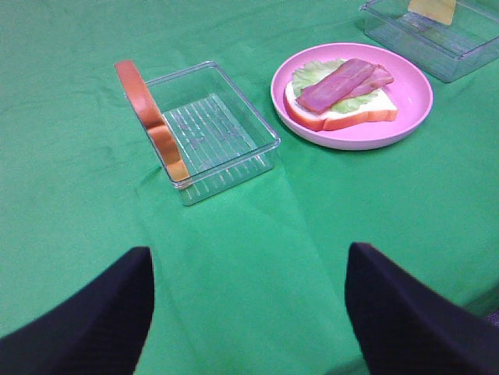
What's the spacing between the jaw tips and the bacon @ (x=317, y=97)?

41.1 cm.

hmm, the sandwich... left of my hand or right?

Right.

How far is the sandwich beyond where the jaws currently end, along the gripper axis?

39.9 cm.

